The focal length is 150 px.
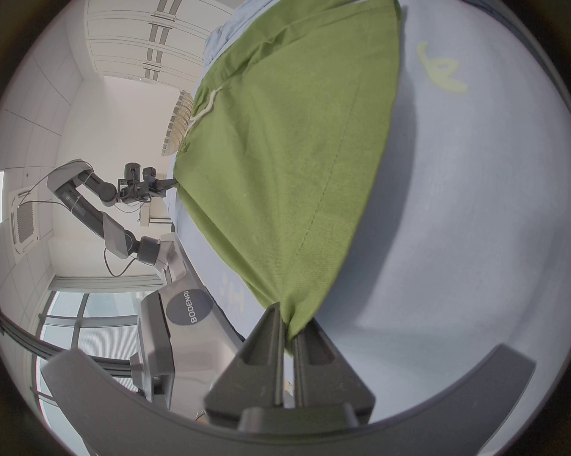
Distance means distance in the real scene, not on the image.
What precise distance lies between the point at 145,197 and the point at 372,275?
577mm

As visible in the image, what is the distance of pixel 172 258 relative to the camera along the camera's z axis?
1.228ft

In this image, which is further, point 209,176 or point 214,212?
point 209,176

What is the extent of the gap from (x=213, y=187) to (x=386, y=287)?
187 millimetres

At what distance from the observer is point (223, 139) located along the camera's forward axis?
159 mm

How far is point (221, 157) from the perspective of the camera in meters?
0.162

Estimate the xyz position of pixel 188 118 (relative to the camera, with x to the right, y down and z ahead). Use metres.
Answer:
(-0.344, -0.387, 0.418)

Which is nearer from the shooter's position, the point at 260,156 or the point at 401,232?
the point at 401,232

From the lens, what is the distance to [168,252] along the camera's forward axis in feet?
1.314

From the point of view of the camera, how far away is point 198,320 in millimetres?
187

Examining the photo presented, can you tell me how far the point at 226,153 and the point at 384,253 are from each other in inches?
6.68

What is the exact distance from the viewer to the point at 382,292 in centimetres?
6.3

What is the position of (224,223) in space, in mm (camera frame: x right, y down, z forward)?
(-59, -4, 144)

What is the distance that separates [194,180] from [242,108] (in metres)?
0.124

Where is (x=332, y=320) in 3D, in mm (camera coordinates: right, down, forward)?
(29, 57, 84)

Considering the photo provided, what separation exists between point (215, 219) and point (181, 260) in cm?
27.3

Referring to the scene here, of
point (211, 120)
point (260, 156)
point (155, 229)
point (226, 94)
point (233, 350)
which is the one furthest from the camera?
point (155, 229)

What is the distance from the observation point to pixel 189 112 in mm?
417

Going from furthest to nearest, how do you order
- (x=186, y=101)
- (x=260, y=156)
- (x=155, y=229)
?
(x=155, y=229) → (x=186, y=101) → (x=260, y=156)

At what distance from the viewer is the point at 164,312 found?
0.189 metres

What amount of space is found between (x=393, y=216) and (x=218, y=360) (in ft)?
0.735

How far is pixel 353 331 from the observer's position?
72 mm

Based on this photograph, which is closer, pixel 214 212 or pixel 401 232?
pixel 401 232
